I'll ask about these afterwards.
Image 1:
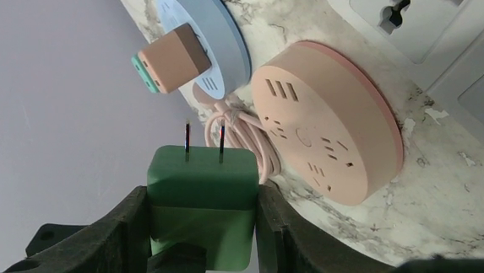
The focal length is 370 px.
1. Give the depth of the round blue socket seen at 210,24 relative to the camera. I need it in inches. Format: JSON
{"estimate_in": 11.2}
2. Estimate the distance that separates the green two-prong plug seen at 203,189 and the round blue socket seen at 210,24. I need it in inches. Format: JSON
{"estimate_in": 7.4}
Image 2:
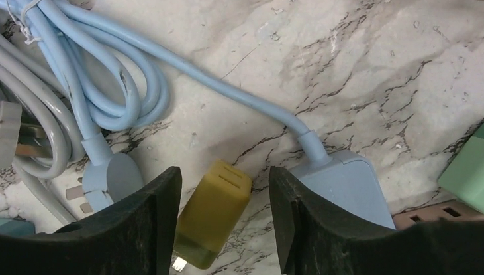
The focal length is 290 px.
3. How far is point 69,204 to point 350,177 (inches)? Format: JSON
{"estimate_in": 6.9}
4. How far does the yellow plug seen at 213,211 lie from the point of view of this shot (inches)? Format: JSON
{"estimate_in": 5.4}
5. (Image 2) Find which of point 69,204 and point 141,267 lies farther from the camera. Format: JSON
{"estimate": "point 69,204"}
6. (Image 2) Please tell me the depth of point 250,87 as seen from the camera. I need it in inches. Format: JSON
{"estimate_in": 6.5}
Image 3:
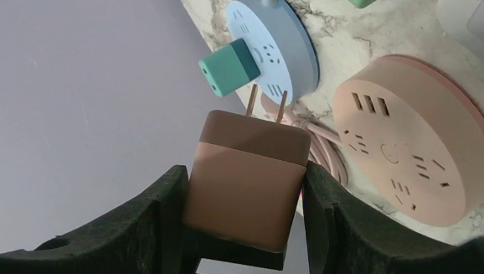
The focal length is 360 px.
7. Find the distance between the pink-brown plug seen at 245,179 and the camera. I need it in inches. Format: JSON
{"estimate_in": 5.2}
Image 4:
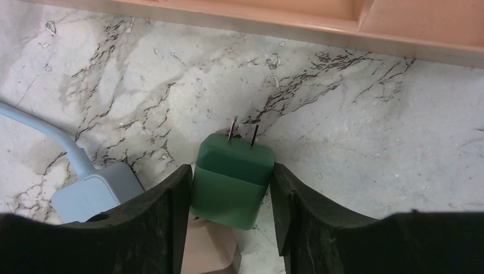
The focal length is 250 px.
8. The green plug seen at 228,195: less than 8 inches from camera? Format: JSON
{"estimate": true}
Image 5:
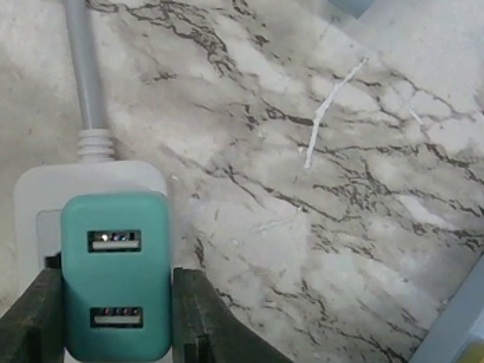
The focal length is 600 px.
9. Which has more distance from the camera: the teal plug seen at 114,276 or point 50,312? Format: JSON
{"estimate": "teal plug seen at 114,276"}
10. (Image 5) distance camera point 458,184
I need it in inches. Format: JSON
{"estimate_in": 8.7}
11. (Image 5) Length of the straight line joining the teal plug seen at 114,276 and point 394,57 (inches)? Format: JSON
{"estimate_in": 5.3}
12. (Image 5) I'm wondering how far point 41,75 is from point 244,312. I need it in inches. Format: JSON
{"estimate_in": 4.4}
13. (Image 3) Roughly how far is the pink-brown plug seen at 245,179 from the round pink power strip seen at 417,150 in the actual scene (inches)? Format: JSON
{"estimate_in": 4.5}
